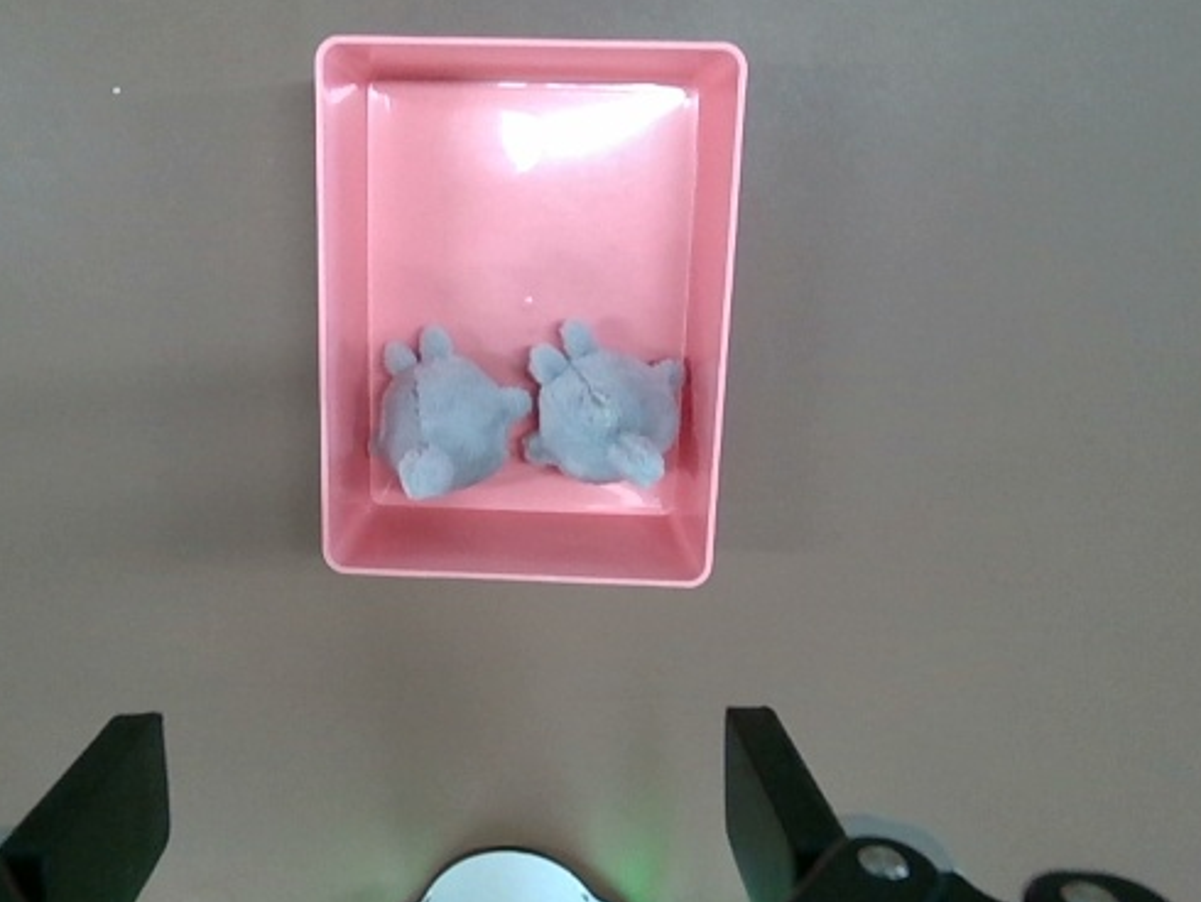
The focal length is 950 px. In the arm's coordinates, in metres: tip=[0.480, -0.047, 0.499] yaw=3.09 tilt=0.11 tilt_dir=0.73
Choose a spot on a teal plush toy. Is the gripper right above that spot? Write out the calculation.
Teal plush toy: at (444, 425)
Going straight down, the gripper lands at: (541, 328)
Offset right in the image ≈ -0.059 m
Offset up in the image ≈ -0.053 m
Image right, in the arm's axes = (cos(yaw), sin(yaw)) = (cos(3.09), sin(3.09)) = (-0.999, 0.052)
Image up, in the arm's axes = (-sin(yaw), cos(yaw)) = (-0.052, -0.999)
Move = offset right · image right + offset up · image up = -0.059 · (-0.999, 0.052) + (-0.053) · (-0.052, -0.999) = (0.062, 0.050) m
Target = tip + move = (0.480, -0.047) + (0.062, 0.050) = (0.542, 0.003) m
Length of the move = √(0.062² + 0.050²) = 0.080 m
Lined up (within 0.02 m)? 0.080 ≥ 0.02, so no
